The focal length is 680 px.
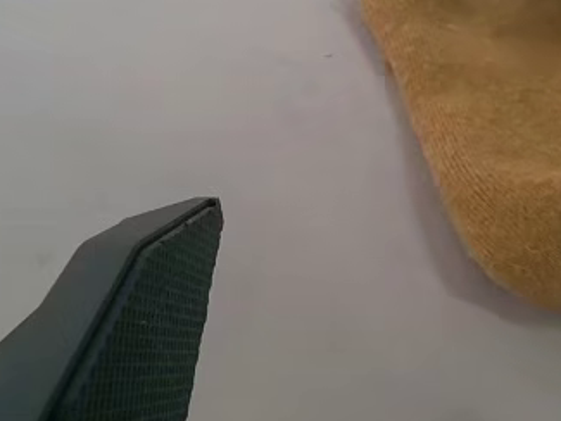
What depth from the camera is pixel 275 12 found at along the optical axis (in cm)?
22.2

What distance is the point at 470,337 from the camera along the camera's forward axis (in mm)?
146

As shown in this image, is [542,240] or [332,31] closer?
[542,240]

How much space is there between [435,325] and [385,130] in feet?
0.206

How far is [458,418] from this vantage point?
13.4 cm

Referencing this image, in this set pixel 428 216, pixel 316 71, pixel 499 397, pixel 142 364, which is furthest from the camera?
pixel 316 71

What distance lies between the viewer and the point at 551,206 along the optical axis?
0.150 metres

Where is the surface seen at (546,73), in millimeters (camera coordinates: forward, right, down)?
(197, 80, -41)

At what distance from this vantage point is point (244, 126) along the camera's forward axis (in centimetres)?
18.7

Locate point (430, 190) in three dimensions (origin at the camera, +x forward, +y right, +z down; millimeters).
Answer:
(174, 39, -5)

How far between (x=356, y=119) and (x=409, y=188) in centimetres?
2.9

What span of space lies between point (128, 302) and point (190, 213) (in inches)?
0.95

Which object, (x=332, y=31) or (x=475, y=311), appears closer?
(x=475, y=311)

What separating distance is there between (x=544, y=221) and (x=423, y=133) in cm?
4.6

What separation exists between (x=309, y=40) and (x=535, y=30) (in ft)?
0.241

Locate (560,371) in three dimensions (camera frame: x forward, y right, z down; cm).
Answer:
(14.0, 5.9, 3.4)

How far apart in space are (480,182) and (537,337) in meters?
0.039

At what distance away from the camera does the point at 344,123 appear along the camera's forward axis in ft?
0.623

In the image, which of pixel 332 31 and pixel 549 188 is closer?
pixel 549 188

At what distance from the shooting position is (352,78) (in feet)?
0.664

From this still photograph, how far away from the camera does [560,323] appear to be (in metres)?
0.147

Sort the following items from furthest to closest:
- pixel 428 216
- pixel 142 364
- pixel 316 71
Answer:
pixel 316 71
pixel 428 216
pixel 142 364

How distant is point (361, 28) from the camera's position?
219mm
